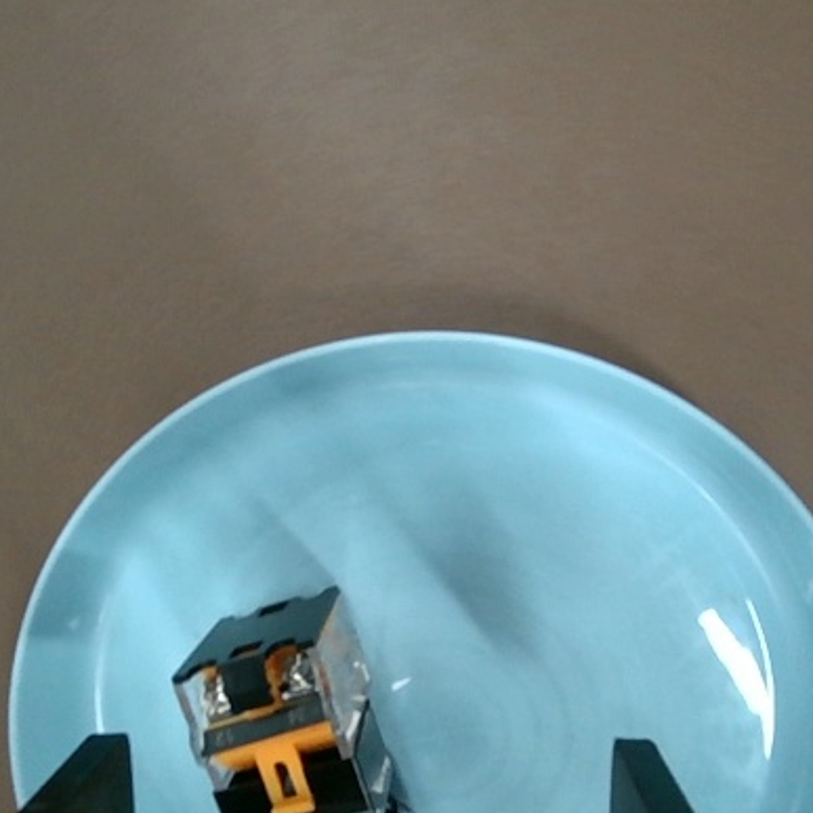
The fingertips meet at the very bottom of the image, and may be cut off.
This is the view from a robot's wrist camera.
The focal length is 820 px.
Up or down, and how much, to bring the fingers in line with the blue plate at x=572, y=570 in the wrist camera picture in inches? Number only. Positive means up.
+1.6
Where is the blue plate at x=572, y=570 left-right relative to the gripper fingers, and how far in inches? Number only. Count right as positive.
+1.7
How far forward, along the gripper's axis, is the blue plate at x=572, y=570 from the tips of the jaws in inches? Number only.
0.7
